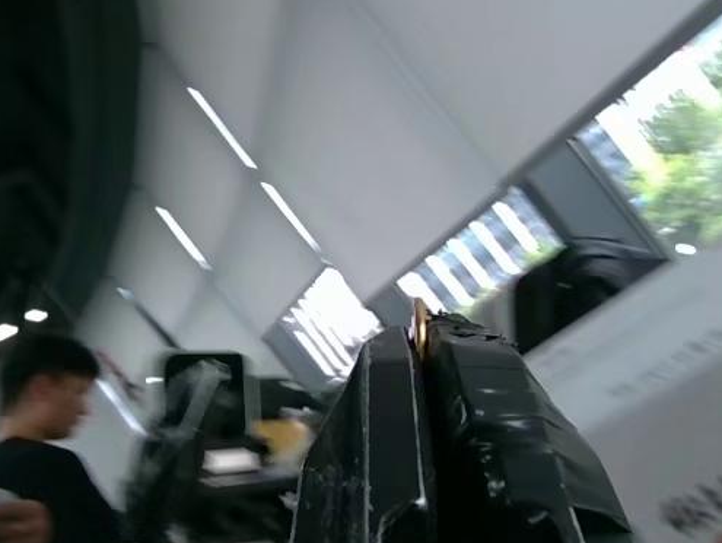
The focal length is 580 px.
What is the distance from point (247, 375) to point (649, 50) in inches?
33.02

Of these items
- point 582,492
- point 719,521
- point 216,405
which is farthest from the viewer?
point 216,405

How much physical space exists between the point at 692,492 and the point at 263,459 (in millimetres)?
140

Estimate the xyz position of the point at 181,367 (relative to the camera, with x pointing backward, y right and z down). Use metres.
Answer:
(-0.236, -0.074, 0.040)

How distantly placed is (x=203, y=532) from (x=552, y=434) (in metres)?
0.154

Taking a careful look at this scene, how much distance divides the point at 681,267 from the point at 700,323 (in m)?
0.075

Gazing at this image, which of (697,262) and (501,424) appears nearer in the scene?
(501,424)

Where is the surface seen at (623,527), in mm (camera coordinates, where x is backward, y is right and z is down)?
(-58, 27, 26)

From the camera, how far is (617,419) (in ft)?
0.583

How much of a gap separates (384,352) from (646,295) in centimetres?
21.7

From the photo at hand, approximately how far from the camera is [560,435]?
0.064m

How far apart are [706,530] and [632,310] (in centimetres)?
10.5

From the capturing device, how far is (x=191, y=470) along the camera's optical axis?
18.5cm

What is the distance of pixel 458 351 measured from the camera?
76 mm

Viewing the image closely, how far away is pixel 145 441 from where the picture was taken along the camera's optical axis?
216 mm

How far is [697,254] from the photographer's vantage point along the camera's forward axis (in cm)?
25.7

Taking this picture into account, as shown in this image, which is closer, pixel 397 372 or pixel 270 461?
pixel 397 372

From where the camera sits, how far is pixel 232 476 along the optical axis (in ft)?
0.622

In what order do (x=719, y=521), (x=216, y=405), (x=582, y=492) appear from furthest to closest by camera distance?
1. (x=216, y=405)
2. (x=719, y=521)
3. (x=582, y=492)

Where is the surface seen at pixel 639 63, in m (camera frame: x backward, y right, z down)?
(-0.860, 0.409, -0.306)

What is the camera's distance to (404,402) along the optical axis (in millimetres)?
69

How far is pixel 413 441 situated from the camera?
63 millimetres
